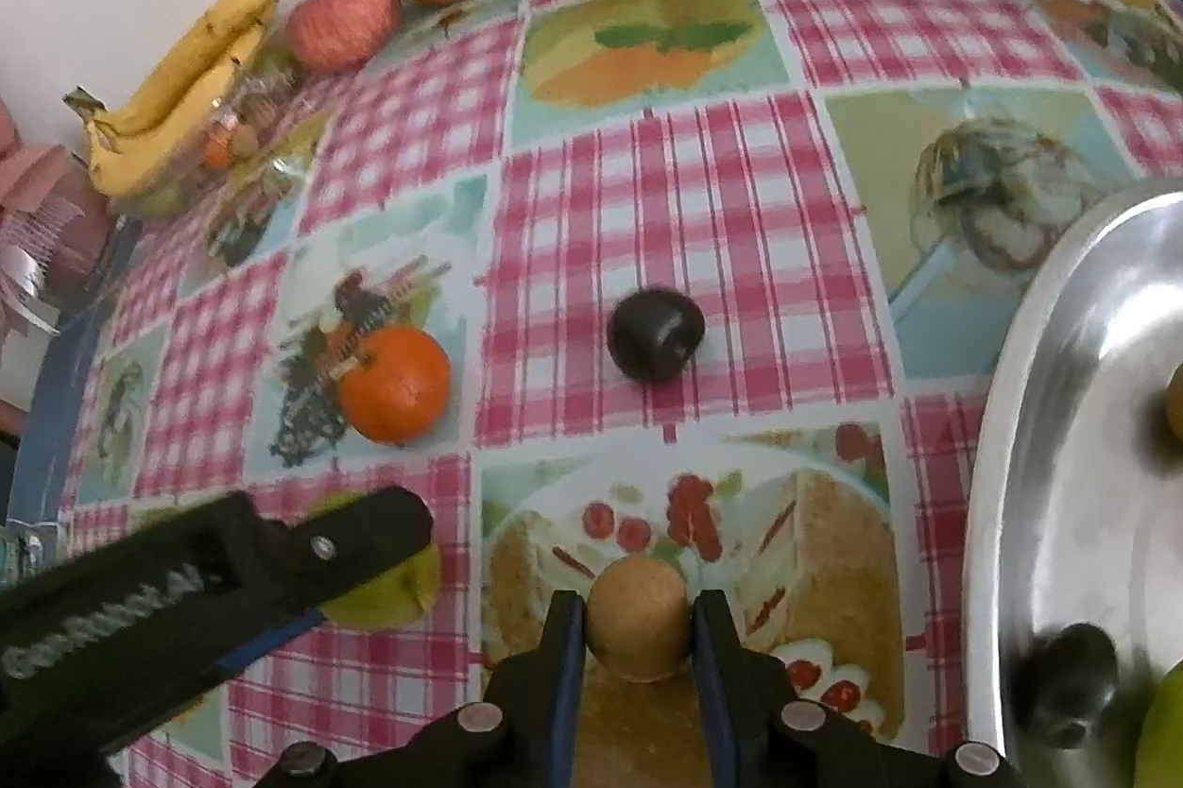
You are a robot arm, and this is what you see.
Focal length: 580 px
Input: Which half of the photo, right or left, would you crop off to get rid of the part of the steel tray seen at (1098, 265)?
Output: right
Input: With y measured upward from the image's bottom edge, is the y of the small round tan fruit seen at (637, 616) less than the y of the dark plum?
Output: yes
